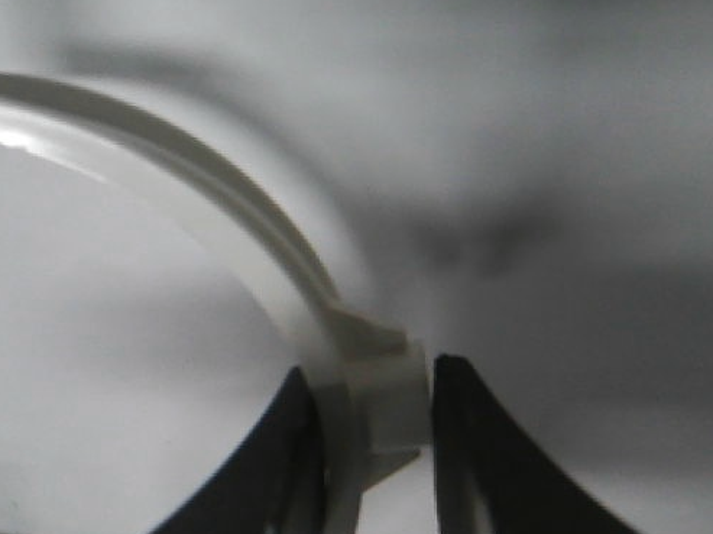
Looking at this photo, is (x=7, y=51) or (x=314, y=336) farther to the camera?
(x=7, y=51)

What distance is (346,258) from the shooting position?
140 mm

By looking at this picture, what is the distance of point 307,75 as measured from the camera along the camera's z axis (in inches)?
4.99

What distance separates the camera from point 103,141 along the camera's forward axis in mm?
95

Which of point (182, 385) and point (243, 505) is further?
point (182, 385)

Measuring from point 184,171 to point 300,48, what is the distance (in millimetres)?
40

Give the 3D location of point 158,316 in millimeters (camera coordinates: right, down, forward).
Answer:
(-41, 10, 149)

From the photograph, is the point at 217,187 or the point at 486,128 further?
the point at 486,128

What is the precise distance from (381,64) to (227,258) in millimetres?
48

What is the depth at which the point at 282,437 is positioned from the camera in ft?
0.297

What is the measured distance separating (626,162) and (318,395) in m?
0.071

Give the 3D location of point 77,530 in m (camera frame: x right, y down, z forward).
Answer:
(-0.063, 0.059, 0.169)

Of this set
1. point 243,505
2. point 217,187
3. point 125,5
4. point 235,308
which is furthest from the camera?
point 235,308

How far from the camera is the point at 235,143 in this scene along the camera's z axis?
133 mm

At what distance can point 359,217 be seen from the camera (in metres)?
0.136

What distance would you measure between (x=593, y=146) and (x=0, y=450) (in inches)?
5.56

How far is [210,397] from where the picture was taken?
0.155 m

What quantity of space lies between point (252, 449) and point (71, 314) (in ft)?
0.258

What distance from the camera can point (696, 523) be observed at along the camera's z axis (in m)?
0.157

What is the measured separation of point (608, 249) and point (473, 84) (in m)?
0.041

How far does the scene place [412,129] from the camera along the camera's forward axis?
129 millimetres

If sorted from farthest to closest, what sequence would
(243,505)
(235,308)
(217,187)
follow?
(235,308) → (217,187) → (243,505)

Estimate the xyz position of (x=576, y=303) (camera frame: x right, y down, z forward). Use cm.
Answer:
(4.3, 0.7, 14.0)
